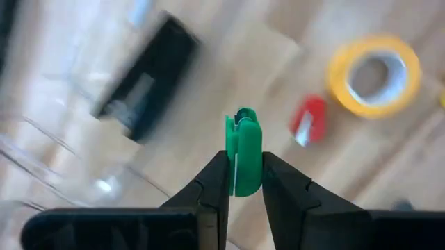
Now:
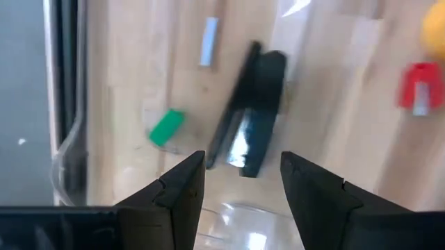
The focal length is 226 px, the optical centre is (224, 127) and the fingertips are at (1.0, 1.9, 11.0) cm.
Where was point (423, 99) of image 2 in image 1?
[307, 129]
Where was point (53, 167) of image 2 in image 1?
out of view
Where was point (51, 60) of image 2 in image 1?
out of view
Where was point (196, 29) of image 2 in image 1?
out of view
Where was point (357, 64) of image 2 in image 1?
[268, 73]
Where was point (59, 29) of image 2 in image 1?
out of view
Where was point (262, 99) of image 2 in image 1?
[164, 71]
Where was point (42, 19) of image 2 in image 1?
out of view
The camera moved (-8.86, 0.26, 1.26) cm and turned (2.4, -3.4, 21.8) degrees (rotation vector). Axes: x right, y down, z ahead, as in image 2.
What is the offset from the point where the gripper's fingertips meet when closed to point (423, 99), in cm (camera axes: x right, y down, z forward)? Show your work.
In image 1: (307, 129)
Lens distortion: small
Without the rotation = (307, 129) rotated by (-2.4, 3.4, -21.8) degrees = (319, 104)
Parallax in x = 319 − 423 = -104 px
Pixels from centre = 319 − 224 = 95 px
Depth = (focal length × move right − pixels from centre × move ahead) / parallax = (226 × (-8.86) − 95 × 1.26) / (-104) = (-2002.36 − 119.7) / (-104) = -2122.06 / (-104) = 20.4 cm
Right of the camera ≈ 18.3 cm
Down from the camera ≈ -2.6 cm
From the fingertips = (right, down, depth) − fingertips = (18.3, -2.6, 20.4) − (1.0, 1.9, 11.0) = (17.3, -4.5, 9.4) cm
Is that point where the fingertips would close? no
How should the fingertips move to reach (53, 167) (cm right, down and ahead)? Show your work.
In image 1: out of view, so can't triangulate
Depth ≈ 25.8 cm
Right of the camera ≈ -19.7 cm
Down from the camera ≈ 4.7 cm
From the fingertips = (right, down, depth) − fingertips = (-19.7, 4.7, 25.8) − (1.0, 1.9, 11.0) = (-20.7, 2.8, 14.8) cm
Is that point where the fingertips would close? no
